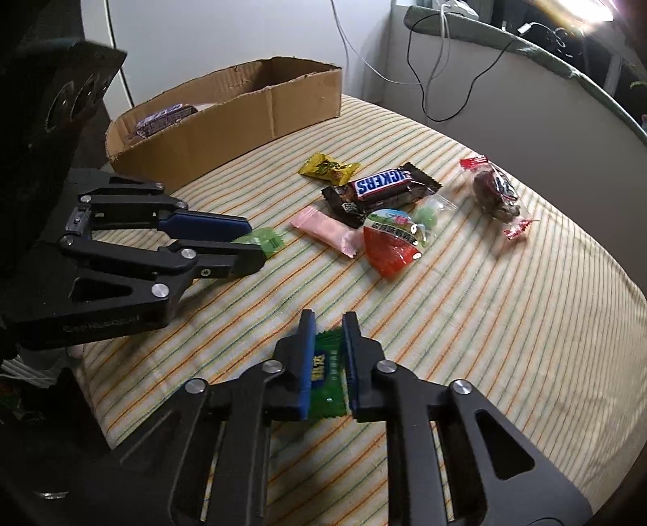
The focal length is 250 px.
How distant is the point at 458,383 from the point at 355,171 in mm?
161

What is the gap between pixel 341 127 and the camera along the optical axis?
0.25 meters

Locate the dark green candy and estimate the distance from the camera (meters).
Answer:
(326, 380), 0.095 meters

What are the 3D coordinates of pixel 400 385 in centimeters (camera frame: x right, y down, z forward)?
(2.4, 4.2, 7.0)

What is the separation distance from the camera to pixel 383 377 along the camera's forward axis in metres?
0.07

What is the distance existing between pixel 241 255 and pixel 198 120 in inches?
4.94

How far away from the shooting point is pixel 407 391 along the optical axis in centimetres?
6.7

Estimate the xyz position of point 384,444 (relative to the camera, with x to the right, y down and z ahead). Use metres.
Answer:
(0.028, 0.088, 0.090)

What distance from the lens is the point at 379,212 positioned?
15.9 cm

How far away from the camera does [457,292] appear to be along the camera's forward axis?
5.44 inches

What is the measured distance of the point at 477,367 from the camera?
110 millimetres

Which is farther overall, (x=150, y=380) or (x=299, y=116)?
(x=299, y=116)

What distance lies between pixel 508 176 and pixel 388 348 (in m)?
0.24

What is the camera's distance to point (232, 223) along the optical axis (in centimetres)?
14.6

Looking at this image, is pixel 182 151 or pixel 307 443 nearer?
pixel 307 443

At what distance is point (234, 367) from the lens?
0.11 meters

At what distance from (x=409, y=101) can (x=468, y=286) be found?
61.8 cm

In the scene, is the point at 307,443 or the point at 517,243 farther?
the point at 517,243
